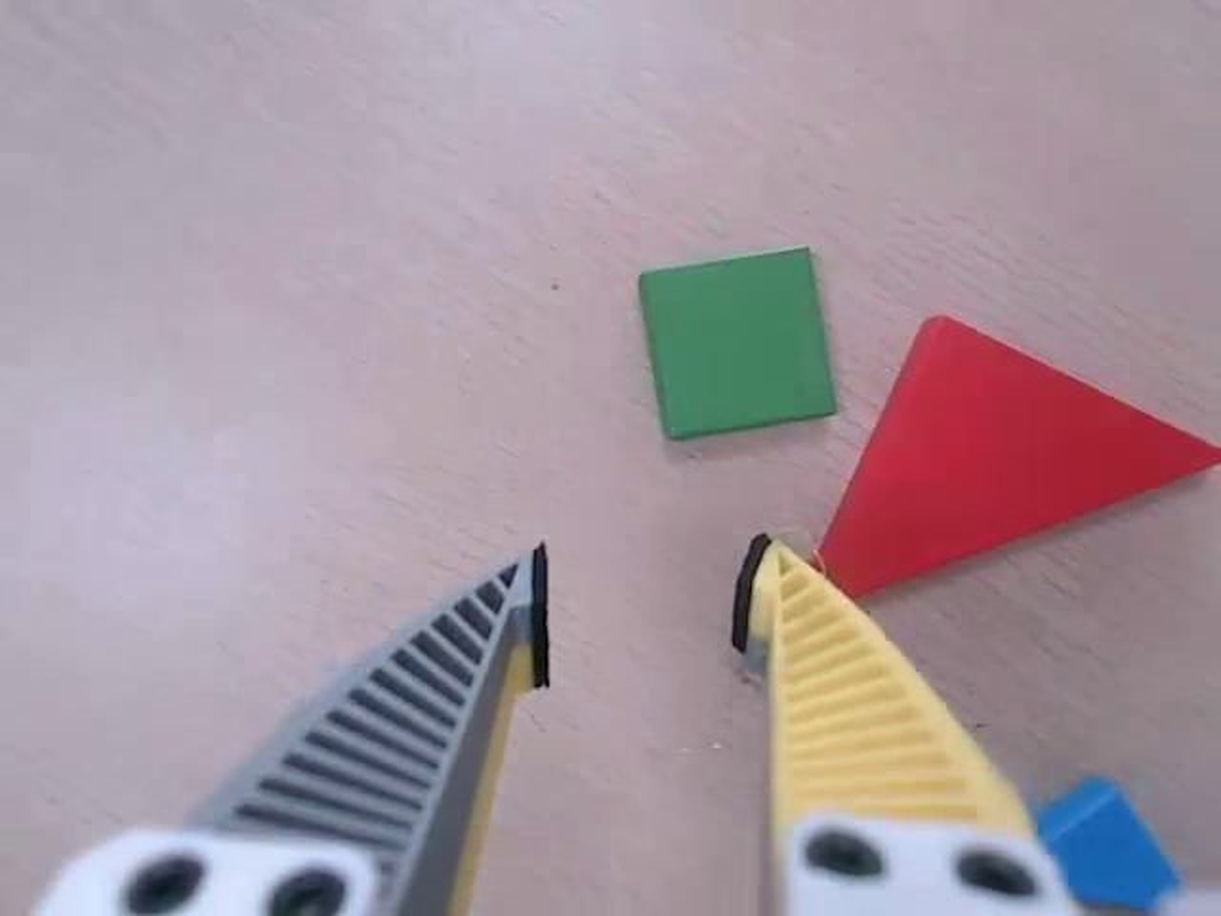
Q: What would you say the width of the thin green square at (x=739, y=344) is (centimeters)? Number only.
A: 3.7
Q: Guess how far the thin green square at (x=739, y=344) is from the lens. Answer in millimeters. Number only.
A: 180
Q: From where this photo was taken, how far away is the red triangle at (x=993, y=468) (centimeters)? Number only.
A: 18.5
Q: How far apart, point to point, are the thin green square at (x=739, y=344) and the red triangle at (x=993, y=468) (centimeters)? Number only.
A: 6.1
